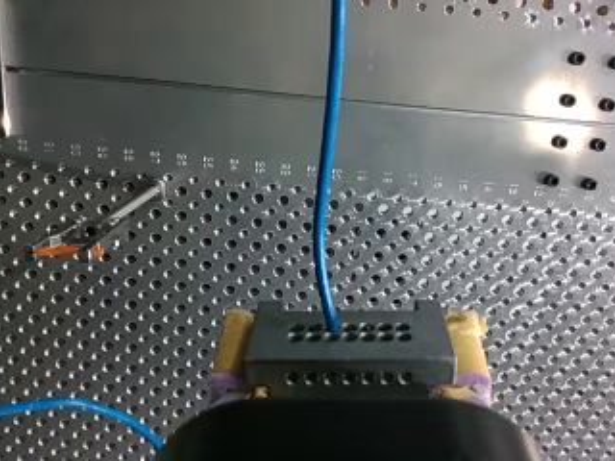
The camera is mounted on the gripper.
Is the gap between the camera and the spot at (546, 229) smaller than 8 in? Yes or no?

no

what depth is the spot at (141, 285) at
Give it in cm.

around 48.5 cm

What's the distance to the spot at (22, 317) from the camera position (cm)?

around 49.8 cm

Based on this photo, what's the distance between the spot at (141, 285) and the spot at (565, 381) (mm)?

around 372 mm

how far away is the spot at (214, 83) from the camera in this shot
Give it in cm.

around 43.7 cm

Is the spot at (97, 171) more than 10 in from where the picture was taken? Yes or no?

yes

